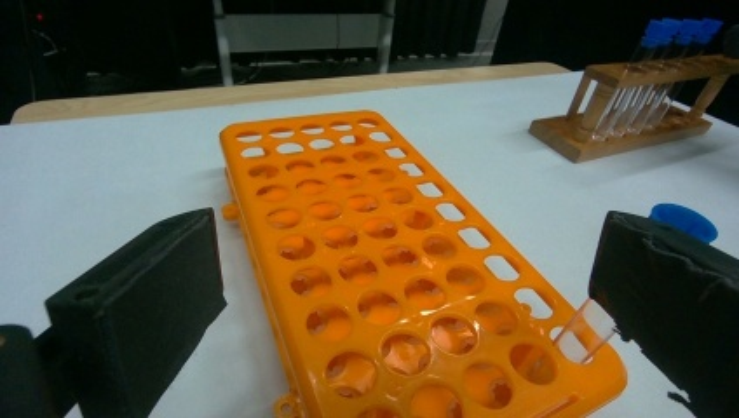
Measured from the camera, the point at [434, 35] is 248.4 cm away.
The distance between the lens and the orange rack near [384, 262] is 18.4 cm.
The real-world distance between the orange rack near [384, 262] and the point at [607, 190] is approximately 26.4 cm.
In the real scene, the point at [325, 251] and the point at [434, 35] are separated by 262.4 cm, point to point.
